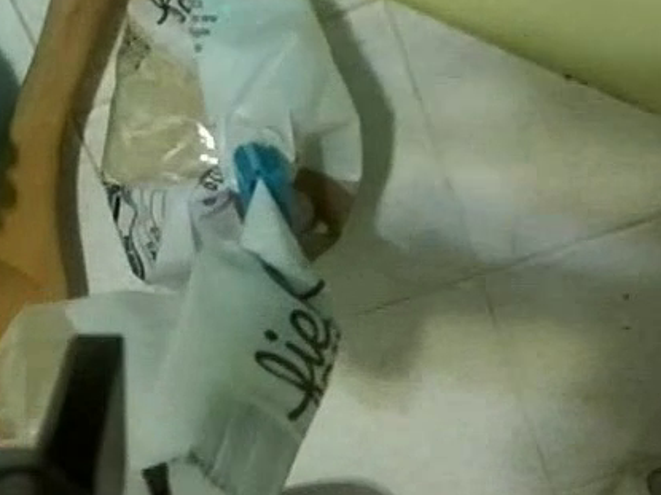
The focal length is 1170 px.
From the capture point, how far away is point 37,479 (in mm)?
115

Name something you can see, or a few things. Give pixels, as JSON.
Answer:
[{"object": "plastic bag", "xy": [214, 223]}]

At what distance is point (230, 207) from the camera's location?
0.319 m

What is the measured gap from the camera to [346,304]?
0.426 m

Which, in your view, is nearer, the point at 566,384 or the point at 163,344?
the point at 163,344

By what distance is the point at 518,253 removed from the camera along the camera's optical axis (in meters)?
0.421

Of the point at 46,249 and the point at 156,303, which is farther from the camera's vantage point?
the point at 46,249

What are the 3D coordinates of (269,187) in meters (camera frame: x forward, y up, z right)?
(0.305, 0.016, -0.016)

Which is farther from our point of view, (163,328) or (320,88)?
(320,88)

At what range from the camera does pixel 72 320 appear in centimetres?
27.5

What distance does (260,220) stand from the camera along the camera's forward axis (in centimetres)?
30.0

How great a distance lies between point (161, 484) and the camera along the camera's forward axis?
0.231 metres

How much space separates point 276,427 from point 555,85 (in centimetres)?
18.6

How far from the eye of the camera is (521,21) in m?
0.376

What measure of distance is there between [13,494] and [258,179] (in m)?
0.198

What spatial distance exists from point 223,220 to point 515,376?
0.171m

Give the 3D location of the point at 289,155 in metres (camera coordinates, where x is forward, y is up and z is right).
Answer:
(0.317, 0.025, -0.012)

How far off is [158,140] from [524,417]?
19.6 centimetres
